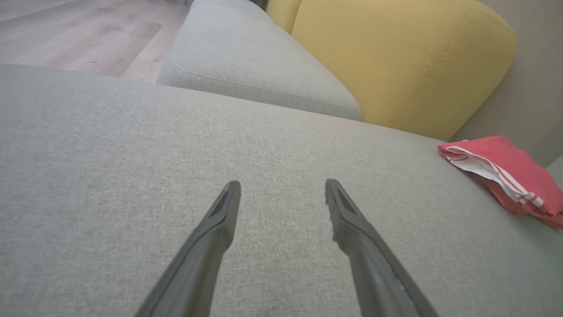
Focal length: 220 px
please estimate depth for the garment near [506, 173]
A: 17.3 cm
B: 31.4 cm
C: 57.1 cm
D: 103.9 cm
B
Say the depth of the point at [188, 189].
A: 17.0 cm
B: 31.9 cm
A
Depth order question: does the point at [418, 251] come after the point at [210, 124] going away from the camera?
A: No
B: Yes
A
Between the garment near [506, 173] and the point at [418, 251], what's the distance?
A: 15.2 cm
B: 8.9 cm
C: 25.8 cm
C
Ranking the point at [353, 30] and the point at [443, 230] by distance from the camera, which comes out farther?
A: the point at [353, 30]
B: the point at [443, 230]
A
